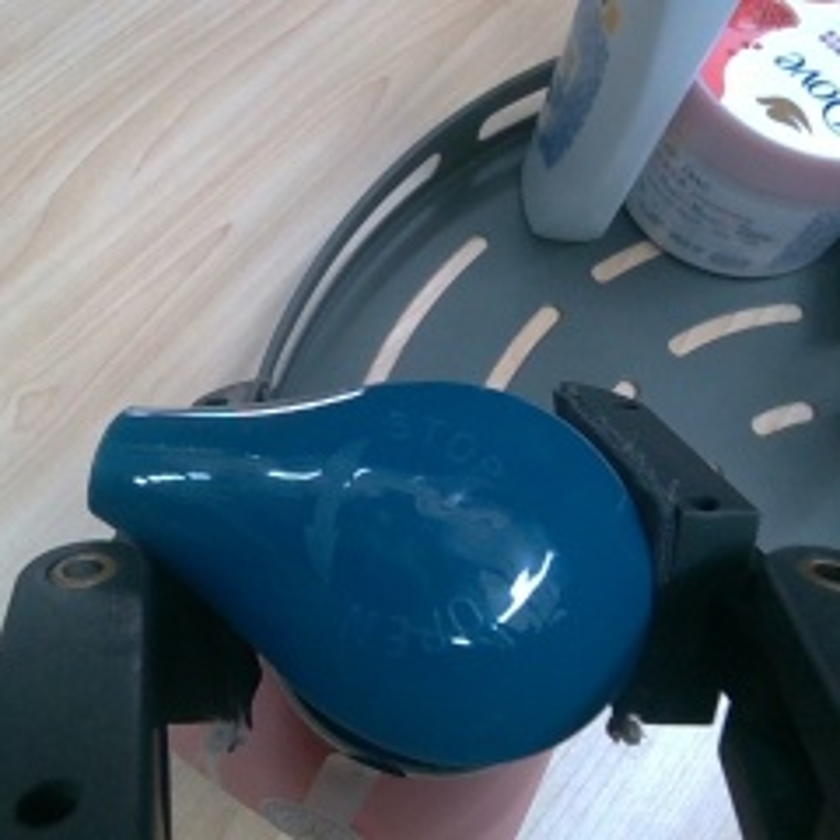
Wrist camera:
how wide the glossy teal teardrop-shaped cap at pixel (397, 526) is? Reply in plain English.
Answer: To grasp the glossy teal teardrop-shaped cap at pixel (397, 526), the gripper must open about 0.047 meters.
